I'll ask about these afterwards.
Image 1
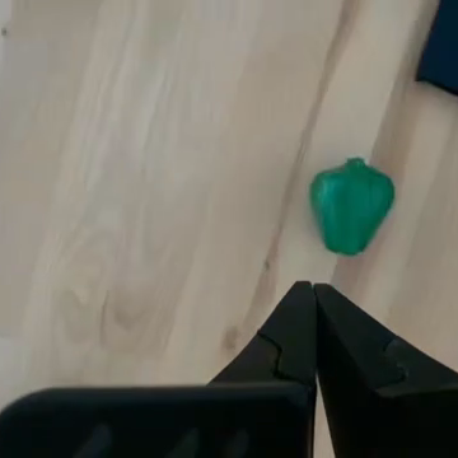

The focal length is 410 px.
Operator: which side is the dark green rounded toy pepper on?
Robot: right
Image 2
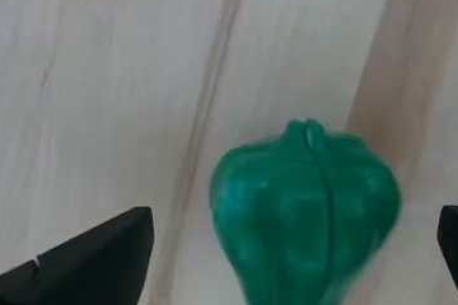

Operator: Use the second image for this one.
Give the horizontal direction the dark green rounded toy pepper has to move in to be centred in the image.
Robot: left
